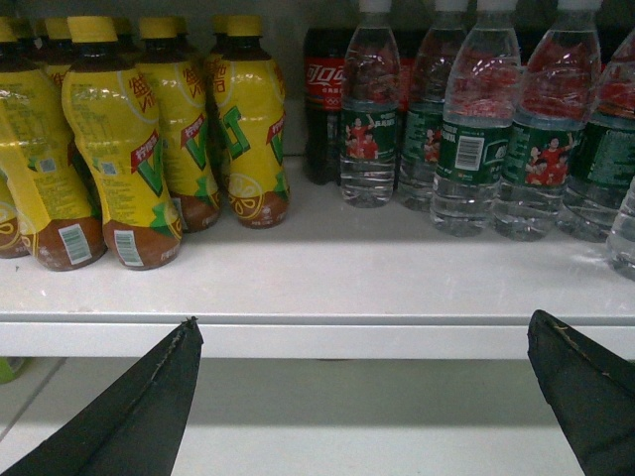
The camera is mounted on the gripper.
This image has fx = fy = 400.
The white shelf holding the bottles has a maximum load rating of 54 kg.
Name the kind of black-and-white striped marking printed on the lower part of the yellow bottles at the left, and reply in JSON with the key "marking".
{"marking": "barcode"}
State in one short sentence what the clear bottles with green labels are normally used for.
They are normally used for holding drinking water.
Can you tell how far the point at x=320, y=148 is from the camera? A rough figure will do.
51 cm.
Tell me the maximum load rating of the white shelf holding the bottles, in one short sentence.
The shelf's maximum load rating is 54 kg.
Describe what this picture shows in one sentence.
Yellow-wrapped drink bottles, clear bottles with green labels and dark cola bottles stand on a white shelf, with two black gripper fingers in the foreground.
